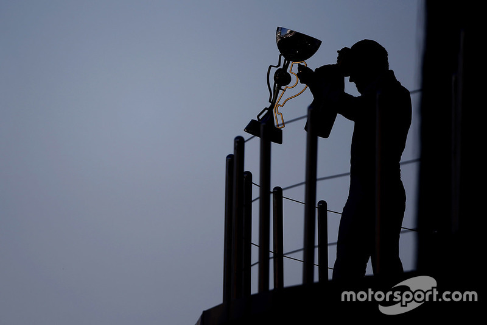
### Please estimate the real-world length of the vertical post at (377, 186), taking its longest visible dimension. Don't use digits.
Three feet.

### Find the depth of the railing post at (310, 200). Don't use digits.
Sixteen feet.

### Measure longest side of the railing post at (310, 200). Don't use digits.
Three feet.

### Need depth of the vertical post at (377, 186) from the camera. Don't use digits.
Sixteen feet.

